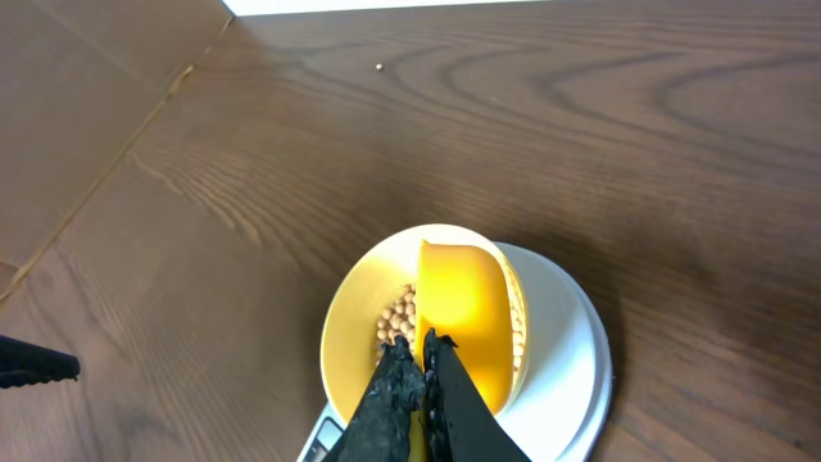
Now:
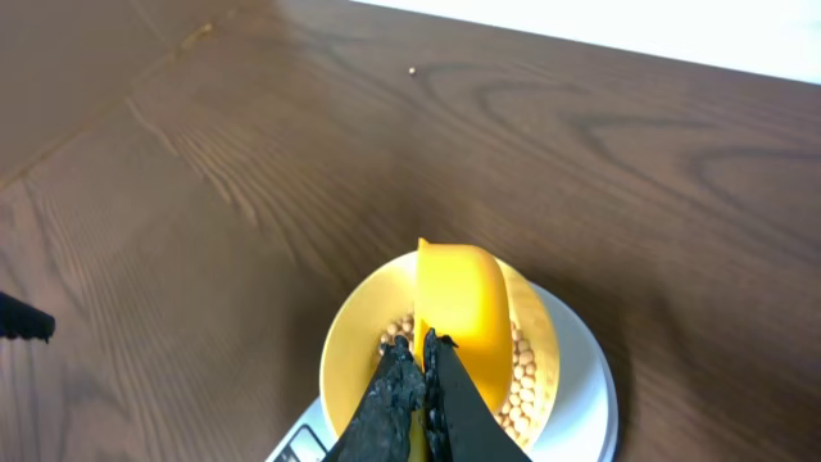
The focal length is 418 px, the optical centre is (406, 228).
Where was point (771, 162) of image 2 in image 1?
[734, 77]
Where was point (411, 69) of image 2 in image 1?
[378, 66]
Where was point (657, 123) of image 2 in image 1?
[617, 64]
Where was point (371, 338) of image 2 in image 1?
[368, 325]
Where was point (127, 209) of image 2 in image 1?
[146, 253]
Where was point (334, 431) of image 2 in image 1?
[338, 414]
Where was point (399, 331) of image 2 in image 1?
[394, 316]
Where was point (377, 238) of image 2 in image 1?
[370, 233]
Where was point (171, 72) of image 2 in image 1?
[164, 118]
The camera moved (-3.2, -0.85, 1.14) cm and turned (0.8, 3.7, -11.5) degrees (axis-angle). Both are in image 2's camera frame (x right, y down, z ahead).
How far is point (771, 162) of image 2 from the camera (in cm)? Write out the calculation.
Match in image 1: (734, 77)
Lens distortion: small
With the camera's turn undone = (734, 77) rotated by (-0.8, -3.7, 11.5) degrees = (713, 153)
Disparity in x = 713 - 771 = -58 px
Pixels from centre = 713 - 406 = 307 px
Depth = (focal length * move right - pixels from centre * move ahead) / disparity = (418 * (-3.2) - 307 * 1.14) / (-58) = (-1337.6 - 349.98) / (-58) = -1687.58 / (-58) = 29.1 cm
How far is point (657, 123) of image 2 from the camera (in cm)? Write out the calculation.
Match in image 1: (617, 64)
Lens distortion: small
With the camera's turn undone = (617, 64) rotated by (-0.8, -3.7, 11.5) degrees = (610, 117)
Disparity in x = 610 - 657 = -47 px
Pixels from centre = 610 - 406 = 204 px
Depth = (focal length * move right - pixels from centre * move ahead) / disparity = (418 * (-3.2) - 204 * 1.14) / (-47) = (-1337.6 - 232.56) / (-47) = -1570.16 / (-47) = 33.4 cm
